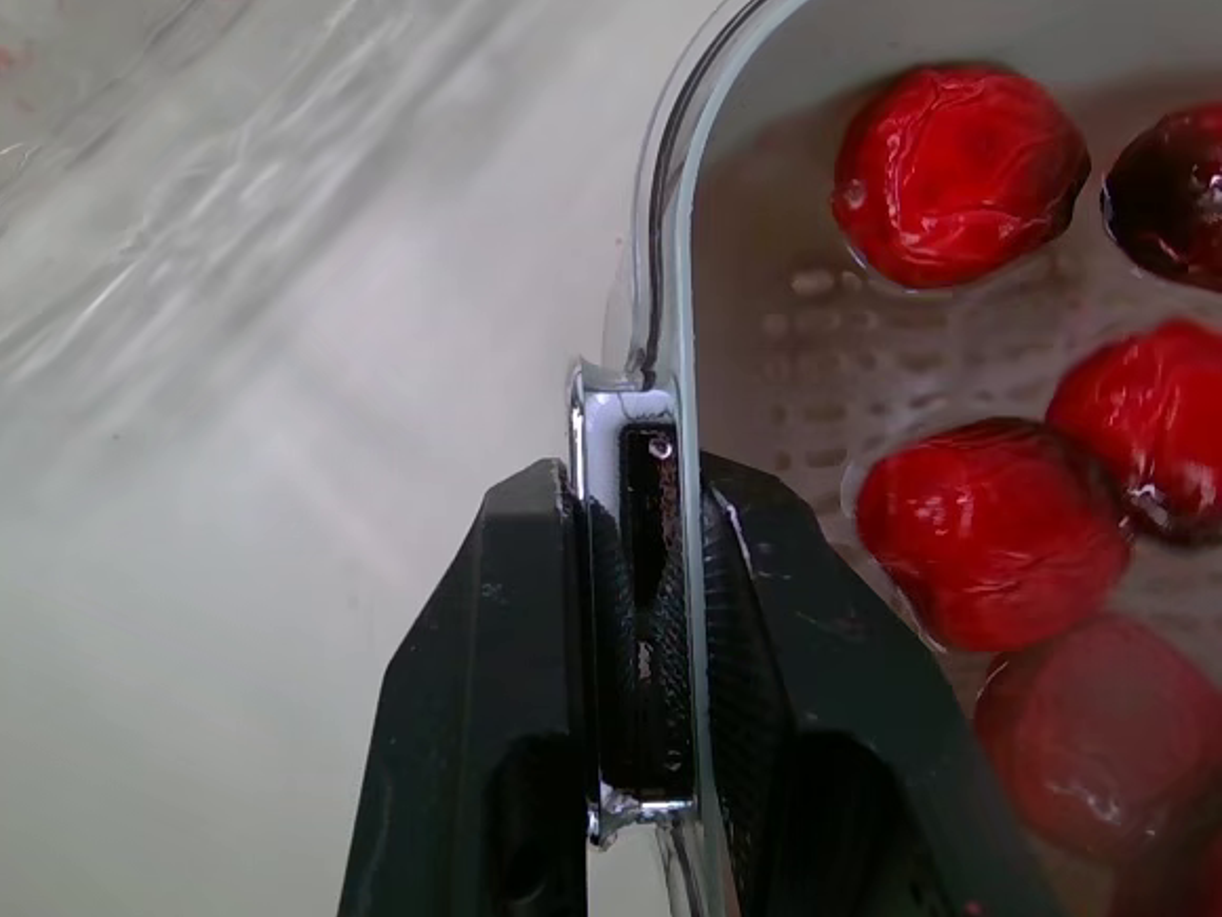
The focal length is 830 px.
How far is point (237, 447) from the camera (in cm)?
16.1
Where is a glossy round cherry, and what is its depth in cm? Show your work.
Pixel: (961, 171)
Edges: (894, 85), (1015, 258)
Size in the image = sqrt((1015 - 894)**2 + (258 - 85)**2) = 211 px
True size ~ 2.7 cm
Depth = focal length * true size / size in the image = 830 * 2.7 / 211 = 10.6 cm
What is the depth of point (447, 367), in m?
0.164
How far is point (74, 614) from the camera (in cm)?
15.7
